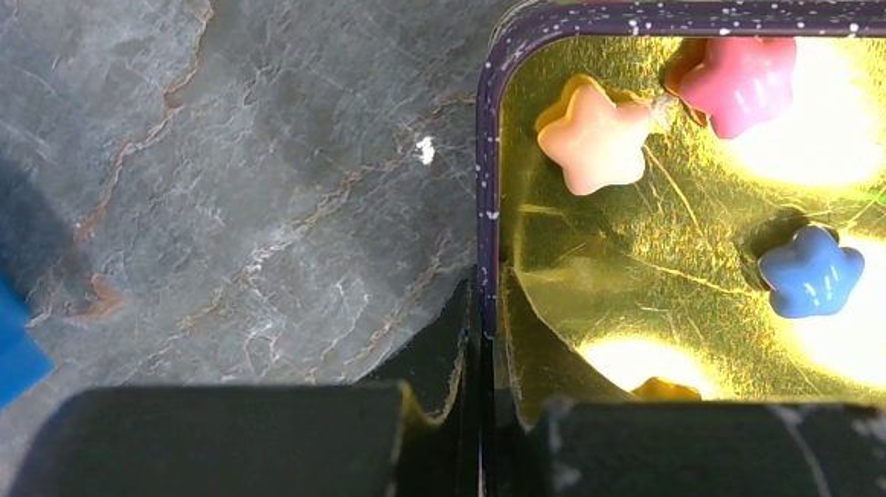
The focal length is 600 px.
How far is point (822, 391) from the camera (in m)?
0.171
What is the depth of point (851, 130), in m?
0.143
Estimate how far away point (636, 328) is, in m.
0.164
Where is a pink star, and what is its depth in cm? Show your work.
Pixel: (740, 87)
Endpoints: (679, 86), (790, 89)
Size in pixels = √((790 − 679)² + (89 − 86)²) = 111 px
Physical size ≈ 2.3 cm
Depth = focal length × physical size ÷ size in pixels = 600 × 2.3 ÷ 111 = 12.4 cm
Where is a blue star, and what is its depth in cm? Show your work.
Pixel: (812, 275)
Endpoints: (771, 304), (849, 248)
Size in pixels = √((849 − 771)² + (304 − 248)²) = 96 px
Physical size ≈ 2.3 cm
Depth = focal length × physical size ÷ size in pixels = 600 × 2.3 ÷ 96 = 14.4 cm
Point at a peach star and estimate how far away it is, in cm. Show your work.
Pixel: (598, 137)
Endpoints: (552, 121), (644, 166)
Size in pixels = √((644 − 552)² + (166 − 121)²) = 102 px
Physical size ≈ 2.4 cm
Depth = focal length × physical size ÷ size in pixels = 600 × 2.4 ÷ 102 = 14.1 cm
